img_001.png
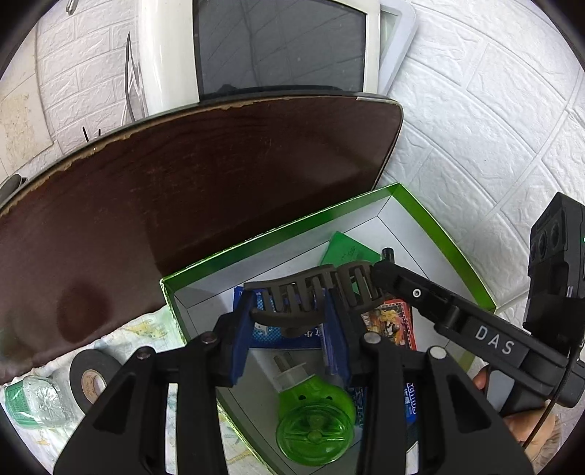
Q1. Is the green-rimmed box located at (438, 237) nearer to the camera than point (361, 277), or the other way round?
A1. Point (361, 277)

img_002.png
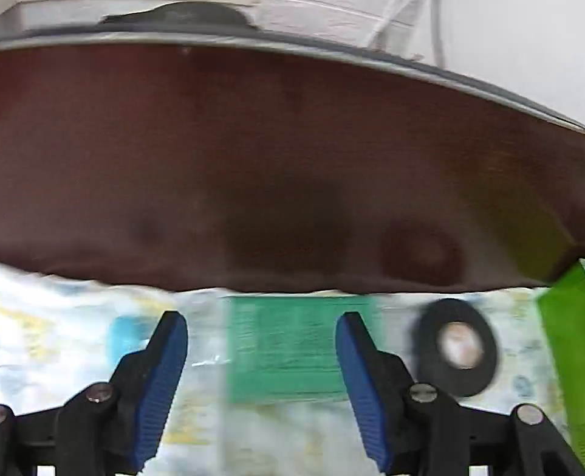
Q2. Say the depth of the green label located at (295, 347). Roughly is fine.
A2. 172 mm

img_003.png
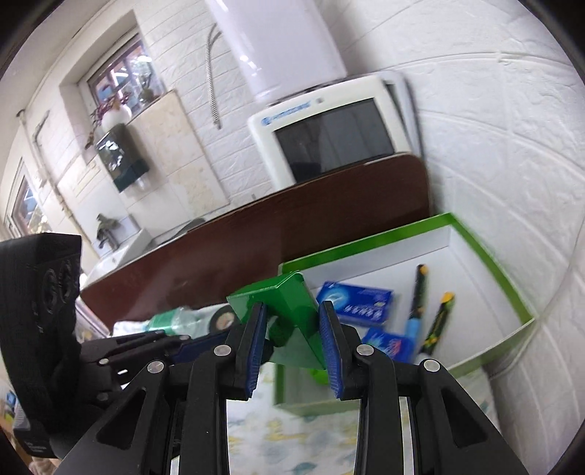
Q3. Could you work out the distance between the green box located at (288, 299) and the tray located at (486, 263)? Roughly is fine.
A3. 263 mm

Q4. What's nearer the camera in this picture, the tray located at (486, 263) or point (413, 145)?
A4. The tray located at (486, 263)

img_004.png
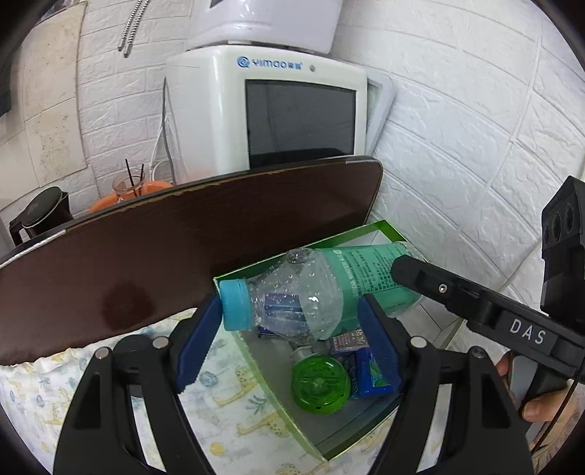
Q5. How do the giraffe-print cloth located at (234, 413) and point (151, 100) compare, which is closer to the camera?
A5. The giraffe-print cloth located at (234, 413)

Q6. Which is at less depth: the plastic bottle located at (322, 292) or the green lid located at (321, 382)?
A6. The plastic bottle

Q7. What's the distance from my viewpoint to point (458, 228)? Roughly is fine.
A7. 245 mm

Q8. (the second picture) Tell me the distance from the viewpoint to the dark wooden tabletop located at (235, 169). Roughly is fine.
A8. 158 mm

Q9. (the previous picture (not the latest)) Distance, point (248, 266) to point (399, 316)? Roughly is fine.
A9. 232 mm

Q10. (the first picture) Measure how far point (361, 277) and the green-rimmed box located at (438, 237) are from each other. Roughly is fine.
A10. 161 mm

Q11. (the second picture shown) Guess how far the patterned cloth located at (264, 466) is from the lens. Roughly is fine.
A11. 185 mm

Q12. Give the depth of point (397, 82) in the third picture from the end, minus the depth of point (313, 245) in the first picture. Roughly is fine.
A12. -111 mm

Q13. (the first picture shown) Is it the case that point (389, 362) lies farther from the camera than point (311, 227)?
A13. No

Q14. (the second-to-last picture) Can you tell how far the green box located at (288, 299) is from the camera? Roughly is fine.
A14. 108 mm

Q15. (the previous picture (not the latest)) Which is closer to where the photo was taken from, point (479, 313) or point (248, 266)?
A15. Point (479, 313)

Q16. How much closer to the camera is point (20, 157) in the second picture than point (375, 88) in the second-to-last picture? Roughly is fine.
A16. 119 mm

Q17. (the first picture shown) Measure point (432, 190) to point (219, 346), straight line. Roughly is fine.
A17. 257 mm

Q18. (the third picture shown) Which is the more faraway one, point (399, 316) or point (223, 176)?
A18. Point (223, 176)

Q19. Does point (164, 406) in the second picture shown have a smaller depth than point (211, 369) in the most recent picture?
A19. Yes

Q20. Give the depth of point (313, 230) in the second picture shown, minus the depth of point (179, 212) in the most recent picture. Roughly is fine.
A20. 42 mm

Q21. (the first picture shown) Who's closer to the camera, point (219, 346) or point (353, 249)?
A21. Point (219, 346)

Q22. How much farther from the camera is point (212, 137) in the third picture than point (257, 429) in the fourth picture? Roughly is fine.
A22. 522 mm

